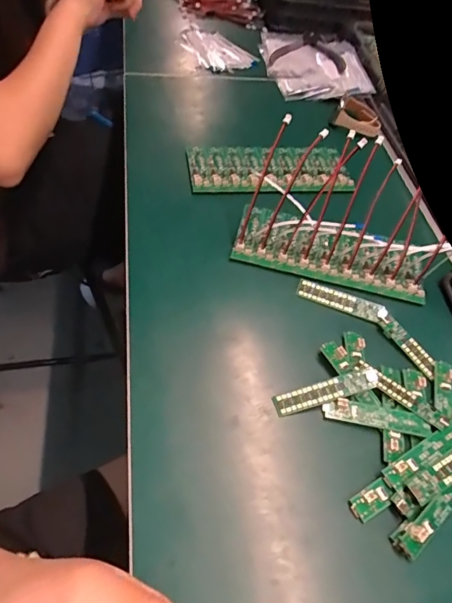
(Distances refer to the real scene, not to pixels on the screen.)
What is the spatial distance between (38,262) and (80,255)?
0.07 metres

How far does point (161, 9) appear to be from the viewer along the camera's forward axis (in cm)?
81.3

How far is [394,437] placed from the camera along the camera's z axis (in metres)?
0.34

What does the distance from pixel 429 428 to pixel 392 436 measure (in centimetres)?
3.0

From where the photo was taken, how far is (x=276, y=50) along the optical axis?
70.3 centimetres

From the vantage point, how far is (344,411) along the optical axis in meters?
0.35

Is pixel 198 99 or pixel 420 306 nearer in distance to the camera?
pixel 420 306

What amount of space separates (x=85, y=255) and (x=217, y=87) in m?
0.35

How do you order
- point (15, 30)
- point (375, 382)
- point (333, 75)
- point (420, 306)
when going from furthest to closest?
1. point (15, 30)
2. point (333, 75)
3. point (420, 306)
4. point (375, 382)

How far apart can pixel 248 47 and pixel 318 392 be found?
2.069 feet

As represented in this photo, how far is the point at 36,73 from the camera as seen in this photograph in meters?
0.46

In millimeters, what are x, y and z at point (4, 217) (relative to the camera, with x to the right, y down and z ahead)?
(-316, -120, 613)

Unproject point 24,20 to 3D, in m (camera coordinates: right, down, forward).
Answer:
(-0.361, -0.503, 0.769)

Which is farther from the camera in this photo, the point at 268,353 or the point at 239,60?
the point at 239,60

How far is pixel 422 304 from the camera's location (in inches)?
16.89

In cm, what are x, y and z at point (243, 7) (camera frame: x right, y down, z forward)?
(3.2, -55.6, 81.3)

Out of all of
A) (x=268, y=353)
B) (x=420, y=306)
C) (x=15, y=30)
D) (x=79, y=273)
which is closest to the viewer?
(x=420, y=306)

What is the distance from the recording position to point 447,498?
0.31 m

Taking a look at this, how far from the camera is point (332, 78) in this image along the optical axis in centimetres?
66.5

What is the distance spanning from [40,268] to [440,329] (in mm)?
609

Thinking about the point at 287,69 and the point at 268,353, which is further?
the point at 287,69

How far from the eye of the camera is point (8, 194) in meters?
0.60

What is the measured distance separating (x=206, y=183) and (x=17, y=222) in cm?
31.3
